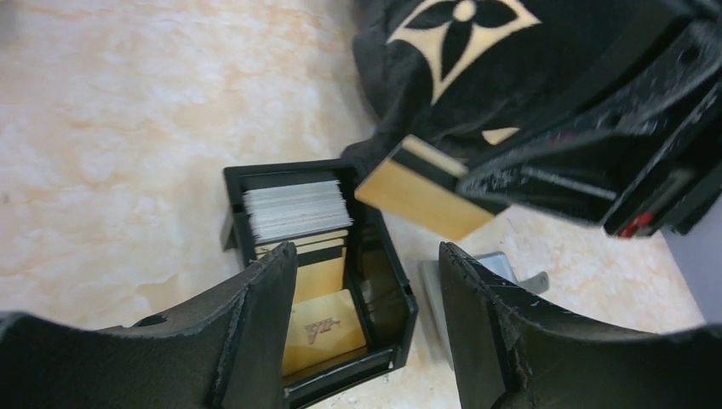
<question>Along the approach axis only, how far from the fingertips to the gold card located at column 324, row 336?</question>
<answer>3.9 cm</answer>
<question>Fingertips to the black box located at column 375, row 277, what's the distance?</question>
<answer>18.0 cm</answer>
<question>State whether the gold card located at column 324, row 336 appears left or right of the gripper.</question>
<answer>Left</answer>
